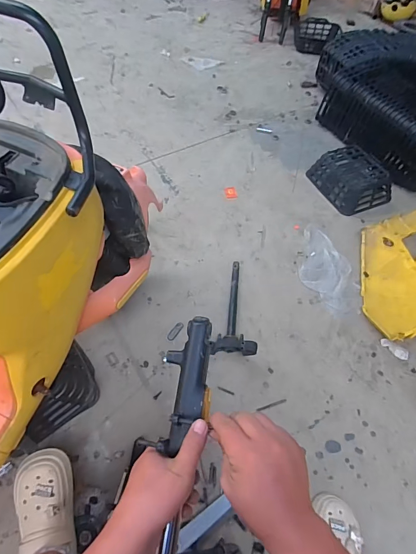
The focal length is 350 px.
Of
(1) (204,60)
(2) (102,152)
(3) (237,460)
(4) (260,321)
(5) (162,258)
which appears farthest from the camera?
(1) (204,60)

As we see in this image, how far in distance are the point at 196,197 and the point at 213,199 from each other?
7.3cm

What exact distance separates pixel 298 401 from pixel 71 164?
2.790 feet

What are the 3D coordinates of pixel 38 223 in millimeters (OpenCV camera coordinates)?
(-247, -78, 507)

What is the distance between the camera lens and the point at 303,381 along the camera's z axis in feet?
3.441

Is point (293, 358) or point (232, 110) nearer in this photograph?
point (293, 358)

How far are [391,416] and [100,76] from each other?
2.186 metres

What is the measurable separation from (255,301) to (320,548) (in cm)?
90.9

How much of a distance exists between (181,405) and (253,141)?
5.232ft

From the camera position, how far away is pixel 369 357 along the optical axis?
1.117 meters

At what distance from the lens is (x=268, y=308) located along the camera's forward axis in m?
1.198

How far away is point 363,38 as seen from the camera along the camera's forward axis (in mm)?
1912

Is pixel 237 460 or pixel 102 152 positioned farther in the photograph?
pixel 102 152

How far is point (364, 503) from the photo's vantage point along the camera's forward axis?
0.887 m

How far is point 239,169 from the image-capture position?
5.370 feet

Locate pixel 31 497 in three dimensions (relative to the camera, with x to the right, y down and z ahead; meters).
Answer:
(-0.364, 0.456, 0.700)

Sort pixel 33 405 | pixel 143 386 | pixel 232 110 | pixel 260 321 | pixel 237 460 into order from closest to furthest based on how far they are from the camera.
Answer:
pixel 237 460 → pixel 33 405 → pixel 143 386 → pixel 260 321 → pixel 232 110

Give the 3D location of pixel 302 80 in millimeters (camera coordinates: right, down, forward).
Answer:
(567, -1184, 2184)

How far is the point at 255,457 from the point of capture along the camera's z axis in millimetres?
342

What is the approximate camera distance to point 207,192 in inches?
59.91

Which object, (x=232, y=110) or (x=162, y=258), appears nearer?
(x=162, y=258)

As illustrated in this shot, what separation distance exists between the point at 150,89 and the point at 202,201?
0.962 meters

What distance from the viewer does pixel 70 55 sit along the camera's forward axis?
2.109m
